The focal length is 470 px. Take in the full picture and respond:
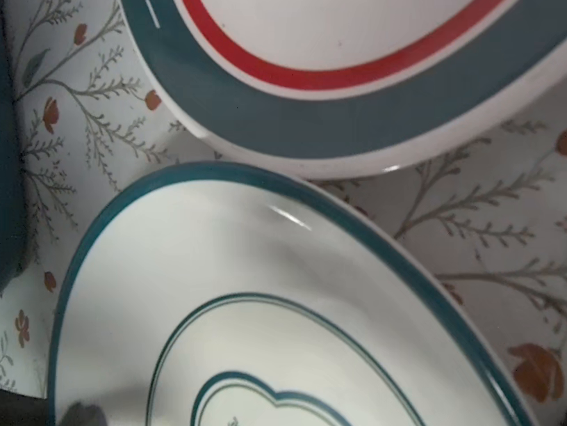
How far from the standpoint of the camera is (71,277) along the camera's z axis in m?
0.16

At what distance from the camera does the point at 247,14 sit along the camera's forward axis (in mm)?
139

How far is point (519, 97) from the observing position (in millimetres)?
78

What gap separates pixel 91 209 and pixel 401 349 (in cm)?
15.9

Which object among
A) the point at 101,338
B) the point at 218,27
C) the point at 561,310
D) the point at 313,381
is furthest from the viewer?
the point at 101,338

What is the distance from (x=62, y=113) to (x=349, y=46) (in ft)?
0.53

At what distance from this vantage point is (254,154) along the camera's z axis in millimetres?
124

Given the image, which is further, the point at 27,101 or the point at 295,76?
the point at 27,101

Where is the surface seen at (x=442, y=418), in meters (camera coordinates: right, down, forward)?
(0.034, 0.040, 0.098)

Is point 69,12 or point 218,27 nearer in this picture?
point 218,27

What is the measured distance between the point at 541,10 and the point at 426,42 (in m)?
0.03

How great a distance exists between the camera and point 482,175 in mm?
103

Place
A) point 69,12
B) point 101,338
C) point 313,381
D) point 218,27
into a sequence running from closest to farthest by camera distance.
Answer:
point 313,381, point 218,27, point 101,338, point 69,12

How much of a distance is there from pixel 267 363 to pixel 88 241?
0.219 feet

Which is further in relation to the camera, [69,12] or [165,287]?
[69,12]

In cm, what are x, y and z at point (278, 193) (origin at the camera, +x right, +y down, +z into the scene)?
(0.0, -0.5, 11.0)

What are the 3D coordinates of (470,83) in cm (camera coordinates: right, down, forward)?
(3.8, -2.5, 8.9)

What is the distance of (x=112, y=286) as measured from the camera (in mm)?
159

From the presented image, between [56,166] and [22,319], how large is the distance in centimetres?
8.1

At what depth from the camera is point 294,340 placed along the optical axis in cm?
12.5

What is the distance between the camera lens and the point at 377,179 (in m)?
0.12

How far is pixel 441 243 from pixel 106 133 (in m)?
0.15

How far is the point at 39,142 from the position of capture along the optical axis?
243 millimetres
